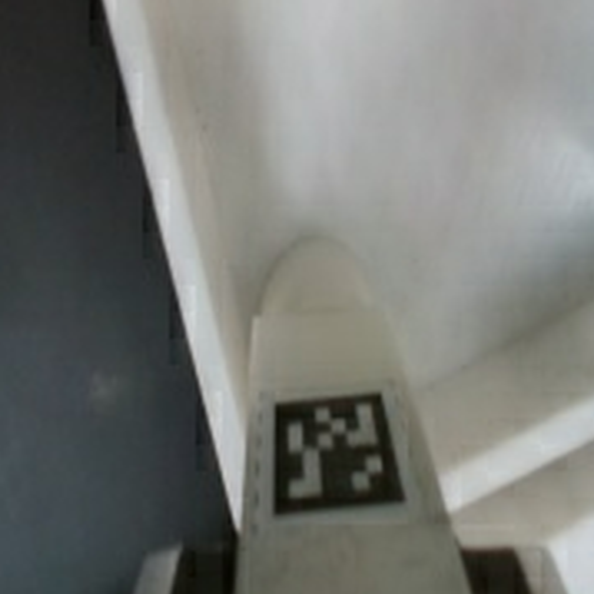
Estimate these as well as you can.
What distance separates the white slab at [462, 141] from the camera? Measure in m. ~0.125 m
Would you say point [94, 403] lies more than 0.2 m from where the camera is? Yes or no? no
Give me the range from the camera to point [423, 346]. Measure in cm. ~13.6 cm
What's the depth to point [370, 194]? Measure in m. ~0.128 m
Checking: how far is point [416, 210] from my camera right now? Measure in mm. ~129 mm
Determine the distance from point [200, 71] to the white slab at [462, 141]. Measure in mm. ~65 mm
